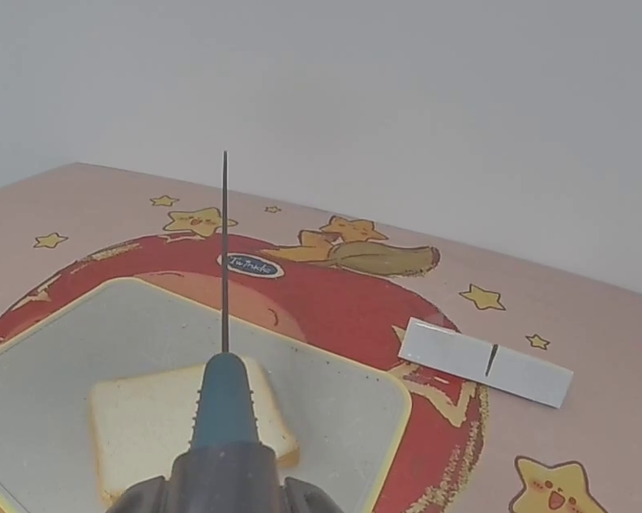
### Locate the grey cutting board and estimate the distance from the camera (metres). Return JSON.
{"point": [19, 405], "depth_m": 0.187}

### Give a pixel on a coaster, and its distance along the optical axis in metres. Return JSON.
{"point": null, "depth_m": null}

